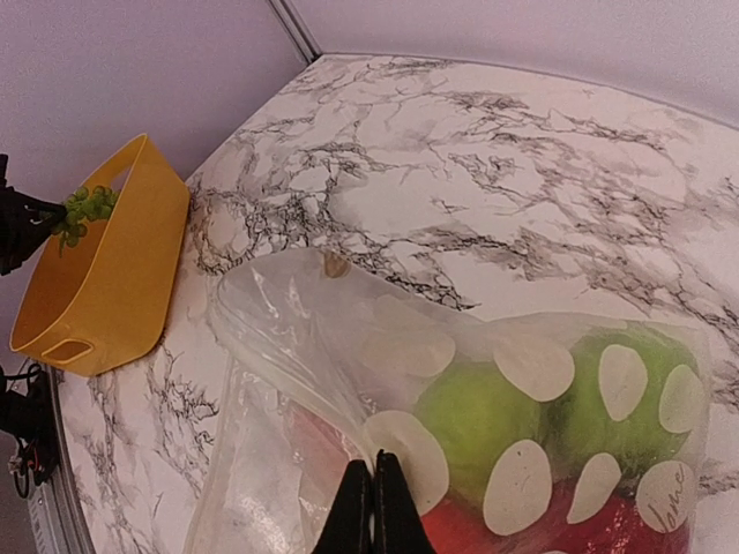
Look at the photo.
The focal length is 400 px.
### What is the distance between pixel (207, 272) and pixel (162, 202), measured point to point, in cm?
approx. 11.7 centimeters

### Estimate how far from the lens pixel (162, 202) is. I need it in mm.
approx. 446 millimeters

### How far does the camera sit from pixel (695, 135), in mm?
approx. 250 millimeters

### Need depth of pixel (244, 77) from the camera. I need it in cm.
approx. 65.3 centimeters

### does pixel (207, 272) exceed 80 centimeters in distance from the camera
no

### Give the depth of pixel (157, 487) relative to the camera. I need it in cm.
approx. 29.2 centimeters

